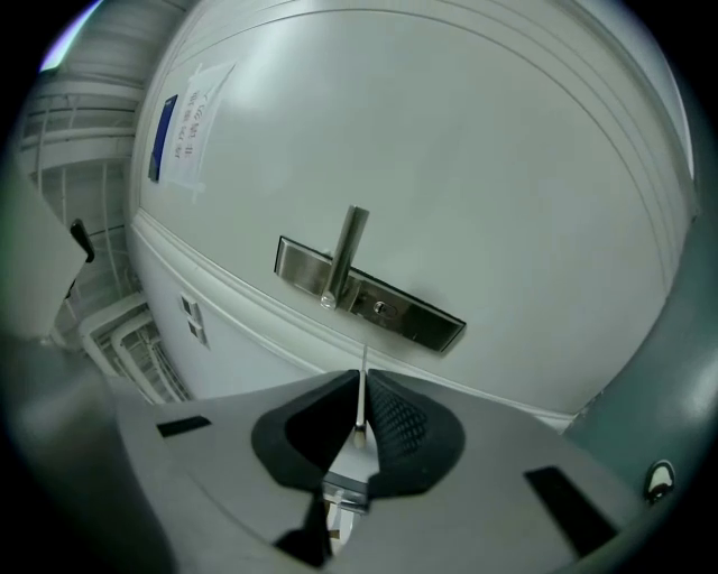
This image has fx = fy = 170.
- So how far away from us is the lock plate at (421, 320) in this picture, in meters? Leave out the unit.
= 0.248
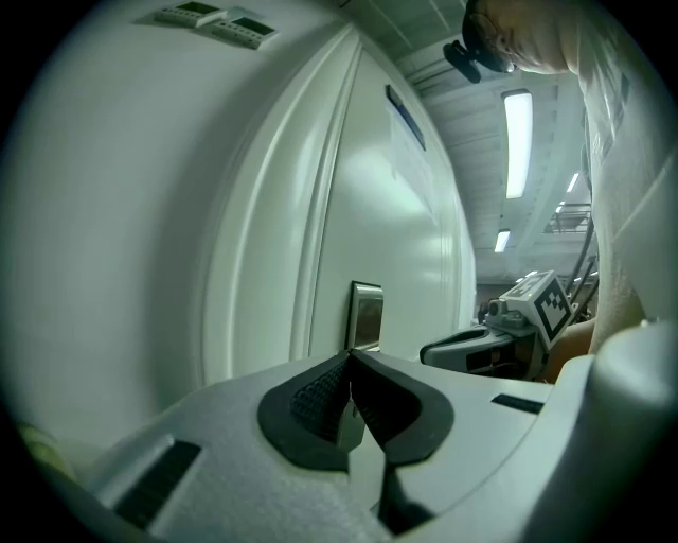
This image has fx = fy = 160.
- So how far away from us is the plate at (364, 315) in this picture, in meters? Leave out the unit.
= 0.225
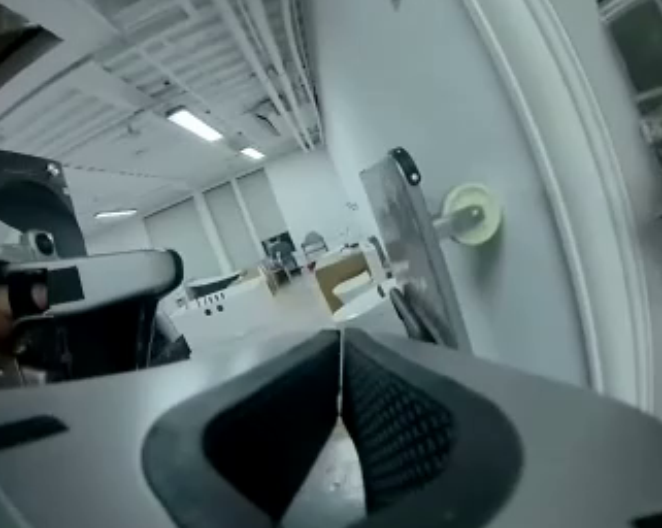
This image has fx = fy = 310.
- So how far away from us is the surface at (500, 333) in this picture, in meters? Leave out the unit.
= 0.863
